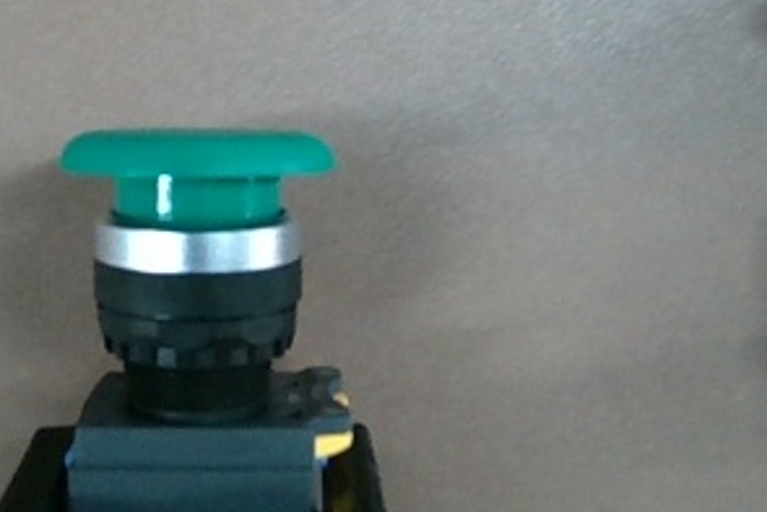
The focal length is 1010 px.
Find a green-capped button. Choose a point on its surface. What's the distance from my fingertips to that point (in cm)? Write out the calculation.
Where the fingertips would meet: at (199, 479), depth: about 16.4 cm
Green-capped button: at (183, 180), depth: about 13.0 cm
Ahead = object depth - fingertip depth = 13.0 - 16.4 = -3.4 cm
Right of the fingertips: about 0.0 cm
Down from the fingertips: about -5.1 cm
Distance = sqrt(ahead^2 + right^2 + down^2) = sqrt((-3.4)^2 + 0.0^2 + (-5.1)^2) = 6.1 cm
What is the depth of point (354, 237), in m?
0.18
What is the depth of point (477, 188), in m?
0.18
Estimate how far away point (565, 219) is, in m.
0.18
